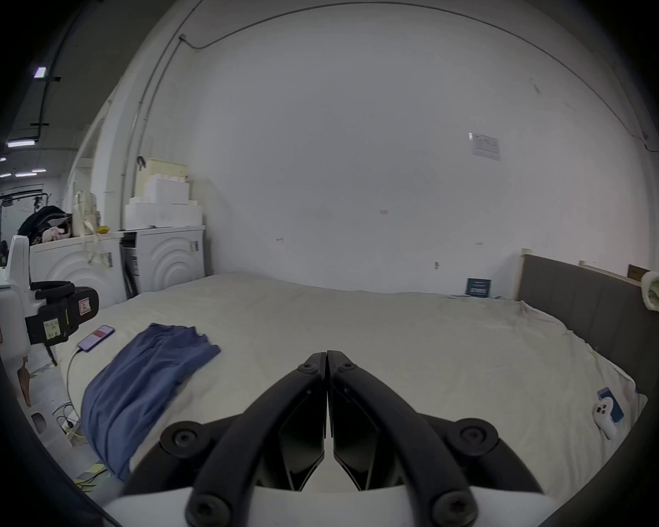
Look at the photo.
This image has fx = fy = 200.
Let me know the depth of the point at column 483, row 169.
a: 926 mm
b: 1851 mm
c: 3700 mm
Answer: a
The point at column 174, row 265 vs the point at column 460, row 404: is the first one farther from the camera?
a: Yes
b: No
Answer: a
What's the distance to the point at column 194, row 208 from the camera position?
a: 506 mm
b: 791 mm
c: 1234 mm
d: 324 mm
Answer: c
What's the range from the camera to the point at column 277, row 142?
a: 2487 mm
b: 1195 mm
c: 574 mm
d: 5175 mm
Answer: b
